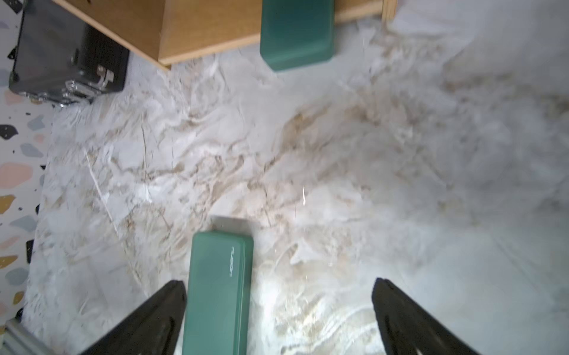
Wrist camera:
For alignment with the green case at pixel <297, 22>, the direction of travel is right.
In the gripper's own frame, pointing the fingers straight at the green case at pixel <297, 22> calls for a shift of 1.4 cm to the right and 12.5 cm up.
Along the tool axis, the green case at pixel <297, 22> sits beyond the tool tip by 16.8 cm.
